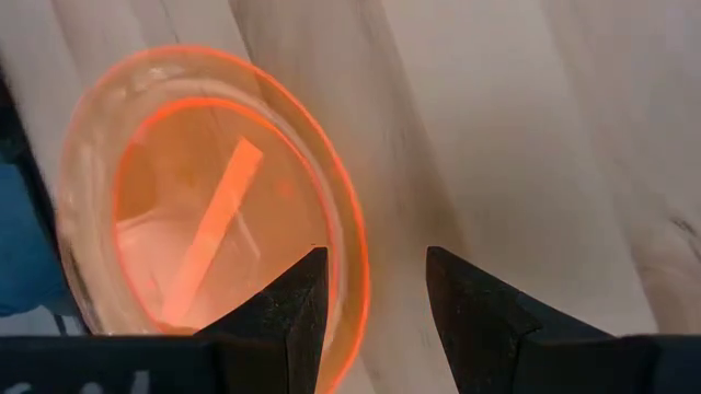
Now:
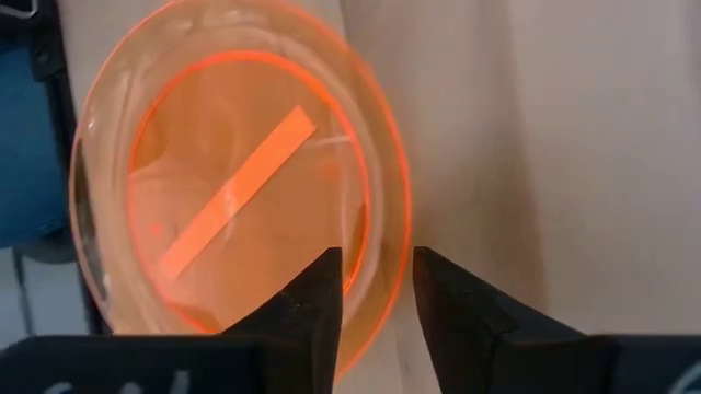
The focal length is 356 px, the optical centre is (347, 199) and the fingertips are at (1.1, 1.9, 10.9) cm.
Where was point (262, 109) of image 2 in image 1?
[212, 148]
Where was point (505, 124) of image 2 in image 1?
[407, 121]
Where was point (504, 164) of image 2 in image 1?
[419, 169]
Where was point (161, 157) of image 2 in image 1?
[138, 211]
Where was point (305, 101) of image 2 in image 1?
[244, 130]
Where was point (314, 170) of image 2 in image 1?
[273, 192]
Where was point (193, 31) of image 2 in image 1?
[128, 97]
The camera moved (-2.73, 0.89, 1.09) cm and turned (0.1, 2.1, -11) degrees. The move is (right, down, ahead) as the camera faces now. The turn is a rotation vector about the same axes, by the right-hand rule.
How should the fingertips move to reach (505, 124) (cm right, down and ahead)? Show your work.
In image 1: (407, 121)
Lens distortion: small
Without the rotation = (407, 121) rotated by (-0.1, -2.1, 11) degrees = (407, 134)
Disparity in x = 407 − 505 = -98 px
Pixels from centre = 407 − 347 = 60 px
Depth = (focal length × move right − pixels from centre × move ahead) ÷ disparity = (356 × (-2.73) − 60 × 1.09) ÷ (-98) = (-971.88 − 65.4) ÷ (-98) = -1037.28 ÷ (-98) = 10.6 cm
Right of the camera = (x − centre x) × depth ÷ focal length = (505 − 347) × 10.6 ÷ 356 = 4.7 cm
Down from the camera = (y − centre y) × depth ÷ focal length = (124 − 199) × 10.6 ÷ 356 = -2.2 cm
From the fingertips = (right, down, depth) − fingertips = (4.7, -2.2, 10.6) − (1.1, 1.9, 10.9) = (3.6, -4.1, -0.3) cm
Between the fingers? no
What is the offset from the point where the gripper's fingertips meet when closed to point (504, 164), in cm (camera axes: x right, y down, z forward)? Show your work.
In image 1: (419, 169)
Lens distortion: small
Without the rotation = (419, 169) rotated by (-0.1, -2.1, 11) degrees = (410, 183)
Disparity in x = 410 − 504 = -94 px
Pixels from centre = 410 − 347 = 63 px
Depth = (focal length × move right − pixels from centre × move ahead) ÷ disparity = (356 × (-2.73) − 63 × 1.09) ÷ (-94) = (-971.88 − 68.67) ÷ (-94) = -1040.55 ÷ (-94) = 11.1 cm
Right of the camera = (x − centre x) × depth ÷ focal length = (504 − 347) × 11.1 ÷ 356 = 4.9 cm
Down from the camera = (y − centre y) × depth ÷ focal length = (164 − 199) × 11.1 ÷ 356 = -1.1 cm
From the fingertips = (right, down, depth) − fingertips = (4.9, -1.1, 11.1) − (1.1, 1.9, 10.9) = (3.8, -3.0, 0.2) cm
Between the fingers? no
